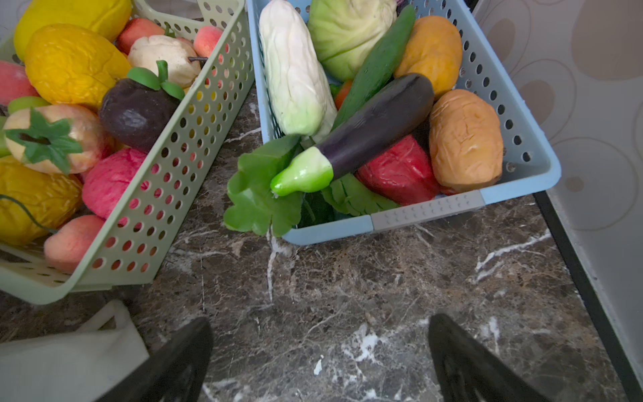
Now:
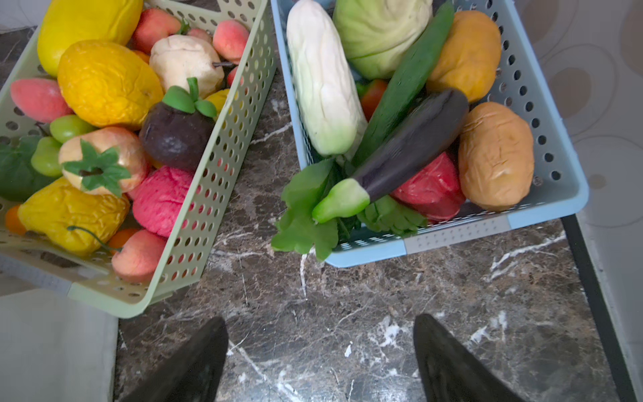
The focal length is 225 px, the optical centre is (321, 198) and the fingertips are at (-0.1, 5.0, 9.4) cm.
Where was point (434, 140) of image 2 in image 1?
[400, 116]
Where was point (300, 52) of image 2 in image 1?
[270, 41]
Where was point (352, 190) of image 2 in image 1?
[313, 157]
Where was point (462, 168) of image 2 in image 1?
[432, 152]
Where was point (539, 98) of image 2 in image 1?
[501, 85]
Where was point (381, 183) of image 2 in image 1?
[346, 155]
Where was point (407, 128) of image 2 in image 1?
[372, 103]
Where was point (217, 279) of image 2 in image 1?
[173, 281]
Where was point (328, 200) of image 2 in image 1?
[288, 170]
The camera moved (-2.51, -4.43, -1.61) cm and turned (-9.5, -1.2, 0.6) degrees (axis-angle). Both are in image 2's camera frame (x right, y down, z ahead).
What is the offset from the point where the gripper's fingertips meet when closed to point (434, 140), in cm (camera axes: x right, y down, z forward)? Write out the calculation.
In image 1: (400, 116)
Lens distortion: small
Corrected for the turn = (400, 116) rotated by (9.5, 1.2, -0.6) degrees = (411, 69)
Disparity in y = 69 − 140 = -71 px
Pixels from centre = 69 − 198 = -129 px
Depth = (focal length × move down − pixels from centre × move ahead) ÷ disparity = (225 × (-4.43) − (-129) × (-1.61)) ÷ (-71) = (-996.75 − 207.69) ÷ (-71) = -1204.44 ÷ (-71) = 17.0 cm
Right of the camera ≈ 8.6 cm
Down from the camera ≈ -4.1 cm
From the fingertips = (right, down, depth) − fingertips = (8.6, -4.1, 17.0) − (-0.1, 5.0, 9.4) = (8.7, -9.1, 7.6) cm
Is that point where the fingertips would close? no
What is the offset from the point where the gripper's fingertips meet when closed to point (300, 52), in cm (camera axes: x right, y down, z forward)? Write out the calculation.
In image 1: (270, 41)
Lens distortion: small
Corrected for the turn = (270, 41) rotated by (9.5, 1.2, -0.6) degrees = (266, -21)
Disparity in y = -21 − 52 = -73 px
Pixels from centre = -21 − 198 = -219 px
Depth = (focal length × move down − pixels from centre × move ahead) ÷ disparity = (225 × (-4.43) − (-219) × (-1.61)) ÷ (-73) = (-996.75 − 352.59) ÷ (-73) = -1349.34 ÷ (-73) = 18.5 cm
Right of the camera ≈ -1.7 cm
Down from the camera ≈ -11.3 cm
From the fingertips = (right, down, depth) − fingertips = (-1.7, -11.3, 18.5) − (-0.1, 5.0, 9.4) = (-1.6, -16.3, 9.1) cm
Is that point where the fingertips would close? no
